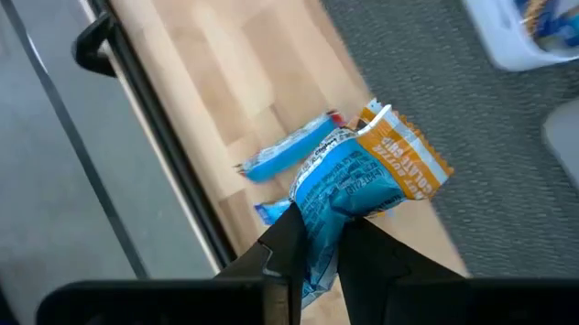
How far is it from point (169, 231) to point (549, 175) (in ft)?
4.797

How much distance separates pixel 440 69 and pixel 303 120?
0.144 m

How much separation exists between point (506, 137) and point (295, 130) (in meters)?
0.204

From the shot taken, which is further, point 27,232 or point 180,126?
point 27,232

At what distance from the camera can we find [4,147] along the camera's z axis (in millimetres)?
1711

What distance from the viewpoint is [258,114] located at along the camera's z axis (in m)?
0.344

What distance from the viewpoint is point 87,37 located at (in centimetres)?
36.4

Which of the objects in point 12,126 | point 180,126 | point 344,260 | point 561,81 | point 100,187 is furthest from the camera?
point 12,126

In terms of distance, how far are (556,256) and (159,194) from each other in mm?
1453

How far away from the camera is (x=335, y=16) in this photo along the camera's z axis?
0.309 m

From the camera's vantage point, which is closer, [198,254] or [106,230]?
[198,254]

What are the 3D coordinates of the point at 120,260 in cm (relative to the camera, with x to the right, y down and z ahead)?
(-88.8, 51.5, 154.9)

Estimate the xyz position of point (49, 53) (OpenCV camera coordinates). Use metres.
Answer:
(-1.251, -0.567, 1.541)

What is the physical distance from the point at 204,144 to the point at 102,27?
0.630ft

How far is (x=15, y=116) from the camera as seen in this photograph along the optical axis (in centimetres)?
166.0

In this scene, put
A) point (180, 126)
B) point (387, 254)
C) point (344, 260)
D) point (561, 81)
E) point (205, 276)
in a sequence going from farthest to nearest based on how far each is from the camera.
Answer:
1. point (205, 276)
2. point (180, 126)
3. point (561, 81)
4. point (344, 260)
5. point (387, 254)

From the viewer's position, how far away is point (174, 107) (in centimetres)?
37.6

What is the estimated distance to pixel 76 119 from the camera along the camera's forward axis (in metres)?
1.533

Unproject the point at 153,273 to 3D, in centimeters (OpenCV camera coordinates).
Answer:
(-68.9, 56.1, 149.3)

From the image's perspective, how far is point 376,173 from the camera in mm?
80

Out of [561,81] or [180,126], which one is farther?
[180,126]

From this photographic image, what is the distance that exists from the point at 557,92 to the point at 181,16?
15.72 inches

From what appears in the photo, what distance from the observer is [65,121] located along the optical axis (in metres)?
1.558
